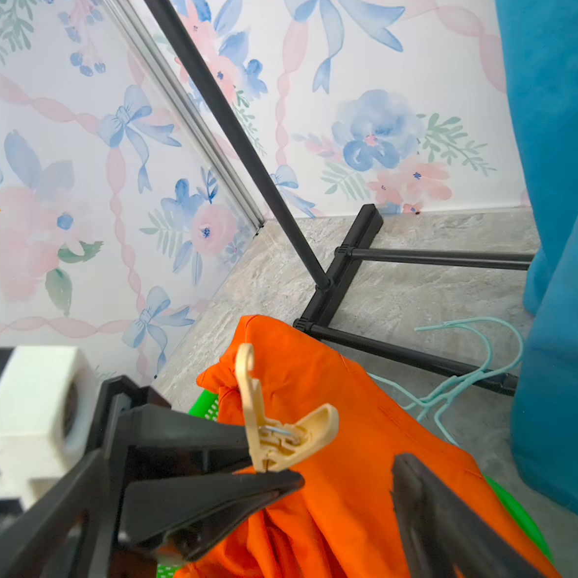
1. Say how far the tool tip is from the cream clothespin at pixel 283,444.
From the fingertips, the distance to the cream clothespin at pixel 283,444 comes to 0.045 meters.
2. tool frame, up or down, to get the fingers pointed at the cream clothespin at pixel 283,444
For pointing at the cream clothespin at pixel 283,444, the required vertical shift in gripper coordinates is down.
